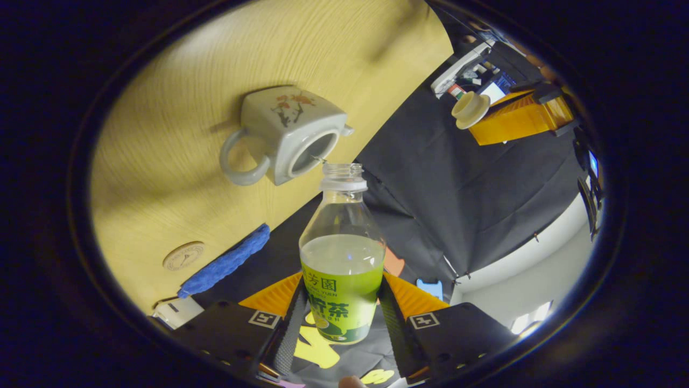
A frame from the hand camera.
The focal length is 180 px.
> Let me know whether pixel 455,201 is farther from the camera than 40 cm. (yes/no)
Yes.
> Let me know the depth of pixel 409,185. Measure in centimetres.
82.9 cm.
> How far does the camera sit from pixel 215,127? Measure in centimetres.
10.4 cm.
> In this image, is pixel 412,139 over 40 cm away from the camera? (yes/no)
Yes.
